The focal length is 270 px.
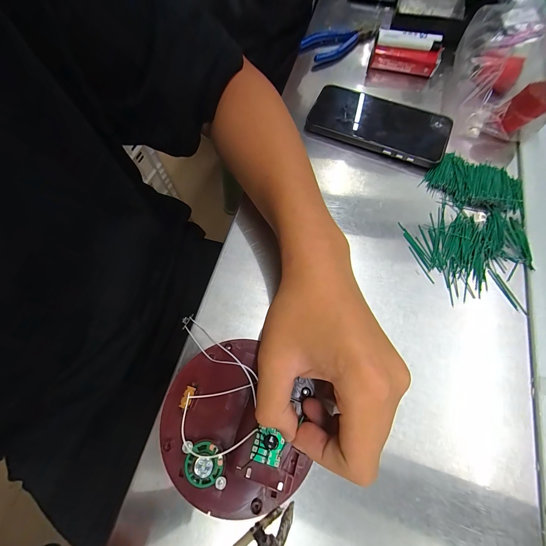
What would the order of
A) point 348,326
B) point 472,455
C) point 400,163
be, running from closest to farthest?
point 348,326
point 472,455
point 400,163

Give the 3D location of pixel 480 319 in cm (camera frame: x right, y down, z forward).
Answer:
(19.1, 4.3, 24.5)

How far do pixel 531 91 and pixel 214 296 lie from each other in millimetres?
400

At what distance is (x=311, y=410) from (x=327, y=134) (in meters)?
0.301

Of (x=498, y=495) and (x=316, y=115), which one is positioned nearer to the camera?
(x=498, y=495)

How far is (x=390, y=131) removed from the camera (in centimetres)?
31.7

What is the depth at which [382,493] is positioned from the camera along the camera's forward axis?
202mm

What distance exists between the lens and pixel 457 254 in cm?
26.8

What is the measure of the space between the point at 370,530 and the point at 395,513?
0.022 m

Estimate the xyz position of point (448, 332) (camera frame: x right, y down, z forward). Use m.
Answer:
(0.159, 0.053, 0.240)

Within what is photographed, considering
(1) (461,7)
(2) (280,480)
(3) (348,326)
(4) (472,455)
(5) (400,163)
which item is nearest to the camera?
(3) (348,326)

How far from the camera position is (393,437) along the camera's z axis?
0.213 m

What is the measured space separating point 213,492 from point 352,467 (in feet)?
0.384

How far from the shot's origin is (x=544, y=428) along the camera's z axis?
21.4cm

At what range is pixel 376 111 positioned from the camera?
1.089ft

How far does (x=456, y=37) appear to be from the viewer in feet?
1.201

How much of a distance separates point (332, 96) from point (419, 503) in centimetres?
42.2

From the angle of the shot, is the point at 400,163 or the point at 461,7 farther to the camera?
the point at 461,7

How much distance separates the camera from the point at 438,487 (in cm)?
20.0

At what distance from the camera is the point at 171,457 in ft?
0.662

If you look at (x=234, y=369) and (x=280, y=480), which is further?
(x=234, y=369)

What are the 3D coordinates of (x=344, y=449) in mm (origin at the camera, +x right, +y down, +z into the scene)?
(38, 94, 142)

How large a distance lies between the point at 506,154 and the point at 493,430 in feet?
1.084
